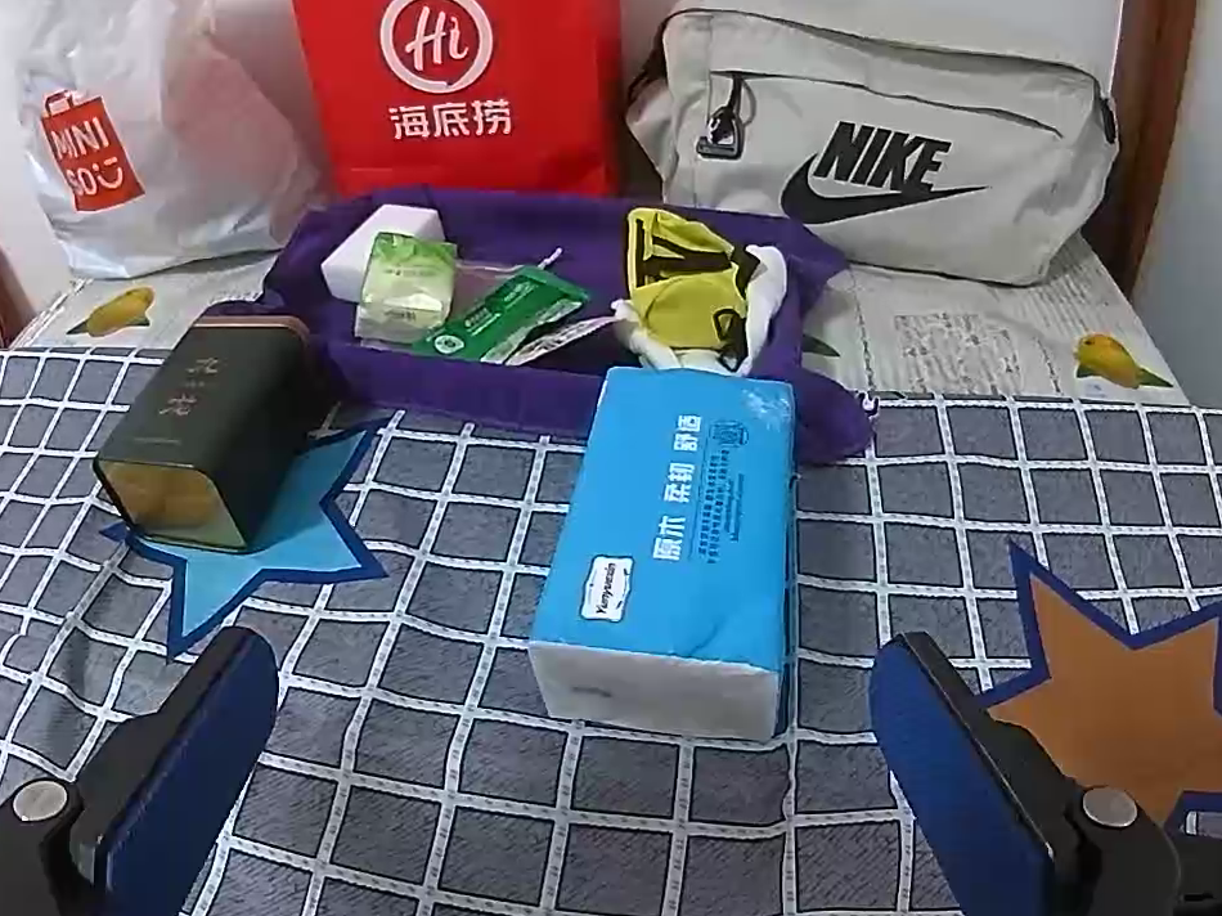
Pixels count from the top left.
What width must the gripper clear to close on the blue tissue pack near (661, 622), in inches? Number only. 3.4
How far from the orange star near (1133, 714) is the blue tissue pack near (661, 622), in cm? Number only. 21.4
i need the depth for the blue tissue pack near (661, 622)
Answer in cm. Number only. 26.3
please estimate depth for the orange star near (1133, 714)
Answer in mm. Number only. 257
